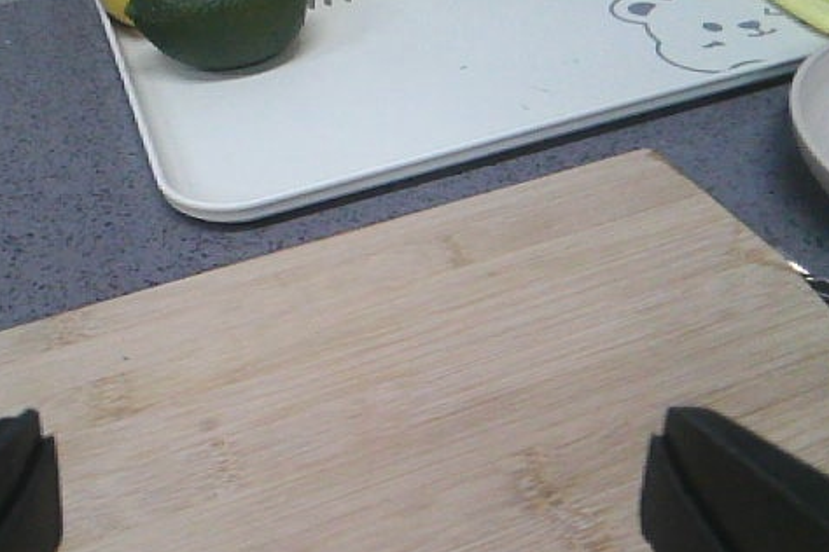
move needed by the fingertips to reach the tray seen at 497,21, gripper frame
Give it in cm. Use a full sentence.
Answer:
Expressed in the hand's own frame, the displacement to the tray seen at 497,21 is 8.4 cm to the right, 3.5 cm up and 37.7 cm forward.
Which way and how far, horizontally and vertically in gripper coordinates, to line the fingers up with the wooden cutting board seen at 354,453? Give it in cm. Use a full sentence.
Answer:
It's 0.3 cm to the right and 6.0 cm down in the gripper's frame.
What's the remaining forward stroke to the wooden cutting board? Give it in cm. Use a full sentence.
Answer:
Counting only the direction the gripper points, the wooden cutting board is ahead of the jaw tips by 10.9 cm.
